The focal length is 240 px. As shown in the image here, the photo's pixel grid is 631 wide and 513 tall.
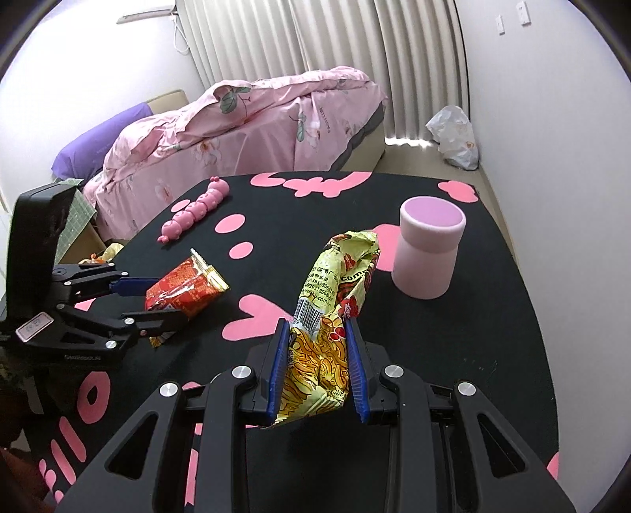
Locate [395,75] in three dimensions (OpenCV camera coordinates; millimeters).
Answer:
(653, -1555, 1472)

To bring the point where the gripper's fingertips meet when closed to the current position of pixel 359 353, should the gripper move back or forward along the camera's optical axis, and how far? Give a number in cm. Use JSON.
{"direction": "back", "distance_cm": 3.8}

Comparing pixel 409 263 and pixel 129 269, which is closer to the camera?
pixel 409 263

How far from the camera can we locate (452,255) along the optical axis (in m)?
0.156

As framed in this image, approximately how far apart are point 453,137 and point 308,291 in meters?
1.664

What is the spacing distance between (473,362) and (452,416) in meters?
0.095

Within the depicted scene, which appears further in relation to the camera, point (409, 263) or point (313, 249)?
point (313, 249)

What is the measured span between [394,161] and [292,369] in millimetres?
1743

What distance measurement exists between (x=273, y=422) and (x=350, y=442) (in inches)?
2.84

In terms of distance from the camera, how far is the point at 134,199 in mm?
845

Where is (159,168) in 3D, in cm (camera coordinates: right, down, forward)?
(-51.5, -31.9, 63.8)

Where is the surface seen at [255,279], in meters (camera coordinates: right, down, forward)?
(-0.055, 0.013, 0.219)

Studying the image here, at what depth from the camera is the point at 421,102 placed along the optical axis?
1.558 m

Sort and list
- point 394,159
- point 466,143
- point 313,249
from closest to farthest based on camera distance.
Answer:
point 313,249, point 466,143, point 394,159

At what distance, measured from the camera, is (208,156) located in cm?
53.7

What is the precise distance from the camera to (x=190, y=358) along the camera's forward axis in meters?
0.159

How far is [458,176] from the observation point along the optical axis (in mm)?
1268

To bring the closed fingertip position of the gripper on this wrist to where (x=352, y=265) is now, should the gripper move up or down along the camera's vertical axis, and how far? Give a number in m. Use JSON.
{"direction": "up", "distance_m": 0.036}

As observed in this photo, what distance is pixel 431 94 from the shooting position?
4.836 ft

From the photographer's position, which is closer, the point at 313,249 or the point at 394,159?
the point at 313,249

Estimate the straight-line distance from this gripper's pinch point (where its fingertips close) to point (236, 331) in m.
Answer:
0.079

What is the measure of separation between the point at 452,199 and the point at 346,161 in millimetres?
653

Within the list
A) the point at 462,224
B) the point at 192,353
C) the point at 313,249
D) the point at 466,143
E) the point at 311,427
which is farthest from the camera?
the point at 466,143

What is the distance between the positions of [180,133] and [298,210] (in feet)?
1.616

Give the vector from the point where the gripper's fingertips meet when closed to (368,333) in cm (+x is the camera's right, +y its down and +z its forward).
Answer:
(3.5, 1.1, 3.4)

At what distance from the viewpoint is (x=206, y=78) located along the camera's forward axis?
2.016 metres

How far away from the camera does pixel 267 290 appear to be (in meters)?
0.206
